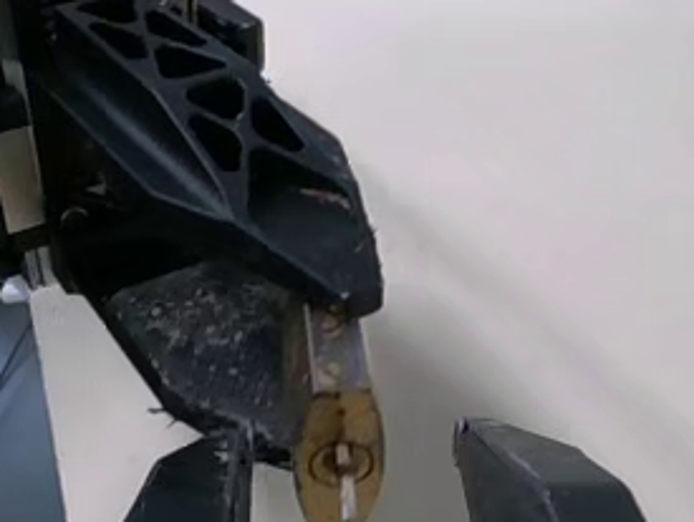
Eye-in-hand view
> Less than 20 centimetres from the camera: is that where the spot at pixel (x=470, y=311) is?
nope
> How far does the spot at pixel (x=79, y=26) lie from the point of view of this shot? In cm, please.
Estimated at 15.5 centimetres.
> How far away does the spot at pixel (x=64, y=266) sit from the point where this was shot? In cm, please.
Roughly 17.0 centimetres.
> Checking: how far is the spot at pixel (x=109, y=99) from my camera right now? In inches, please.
5.9 inches.
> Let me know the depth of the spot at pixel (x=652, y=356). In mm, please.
239 millimetres or so.
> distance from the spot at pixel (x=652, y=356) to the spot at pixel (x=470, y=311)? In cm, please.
5.2 centimetres
